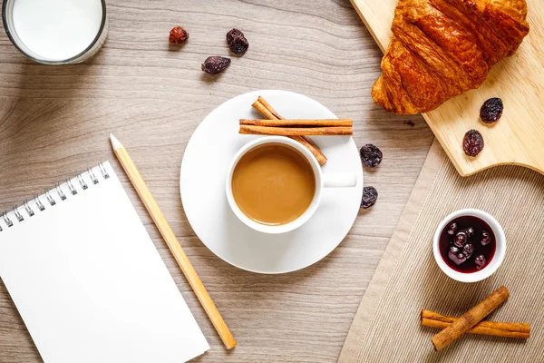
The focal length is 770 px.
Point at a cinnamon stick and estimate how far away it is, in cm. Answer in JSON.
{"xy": [296, 131], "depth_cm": 54.2}
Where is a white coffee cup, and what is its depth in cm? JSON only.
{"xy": [317, 194], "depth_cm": 53.2}
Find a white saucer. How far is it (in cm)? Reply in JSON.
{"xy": [214, 198], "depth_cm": 55.0}
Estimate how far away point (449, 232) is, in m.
0.555
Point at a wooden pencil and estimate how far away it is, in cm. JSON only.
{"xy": [173, 242], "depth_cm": 56.5}
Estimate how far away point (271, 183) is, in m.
0.544
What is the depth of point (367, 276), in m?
0.576
